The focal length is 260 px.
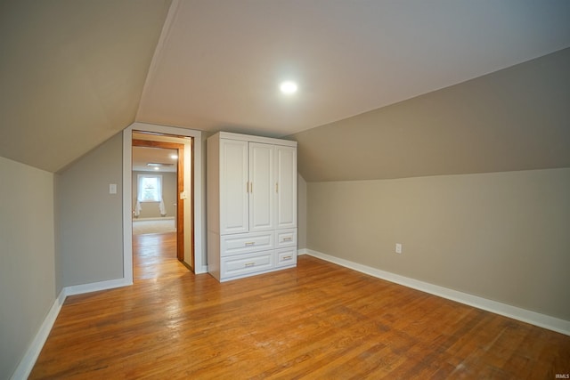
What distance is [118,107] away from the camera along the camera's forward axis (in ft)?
7.28

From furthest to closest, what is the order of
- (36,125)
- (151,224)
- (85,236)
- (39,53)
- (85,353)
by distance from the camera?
1. (151,224)
2. (85,236)
3. (85,353)
4. (36,125)
5. (39,53)

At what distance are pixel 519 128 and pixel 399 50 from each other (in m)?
1.41

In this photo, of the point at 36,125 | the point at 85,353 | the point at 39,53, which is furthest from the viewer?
the point at 85,353

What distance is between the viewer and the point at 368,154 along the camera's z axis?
11.4 ft

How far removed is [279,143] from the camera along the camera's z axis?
3.96m

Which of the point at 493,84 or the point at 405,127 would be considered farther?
the point at 405,127

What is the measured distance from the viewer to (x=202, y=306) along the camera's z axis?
9.07 ft

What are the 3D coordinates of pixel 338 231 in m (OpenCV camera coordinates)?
(0.90, 0.70, 4.36)

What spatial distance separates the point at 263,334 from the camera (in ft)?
7.31

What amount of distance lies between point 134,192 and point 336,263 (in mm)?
9473

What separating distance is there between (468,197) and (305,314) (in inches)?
85.8

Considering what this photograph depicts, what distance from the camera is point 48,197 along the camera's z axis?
2438mm

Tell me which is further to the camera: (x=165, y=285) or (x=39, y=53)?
(x=165, y=285)

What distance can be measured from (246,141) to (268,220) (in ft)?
3.95

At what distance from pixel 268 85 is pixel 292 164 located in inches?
77.5

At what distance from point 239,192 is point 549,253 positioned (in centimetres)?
335

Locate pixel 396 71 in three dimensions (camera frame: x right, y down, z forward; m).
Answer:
(0.84, -0.89, 1.95)

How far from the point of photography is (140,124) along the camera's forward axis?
3389 millimetres

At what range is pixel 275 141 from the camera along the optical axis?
3914mm

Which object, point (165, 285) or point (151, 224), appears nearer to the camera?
point (165, 285)

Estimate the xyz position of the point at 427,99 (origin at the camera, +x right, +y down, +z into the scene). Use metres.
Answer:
(1.32, -0.84, 2.40)

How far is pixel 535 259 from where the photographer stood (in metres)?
2.44
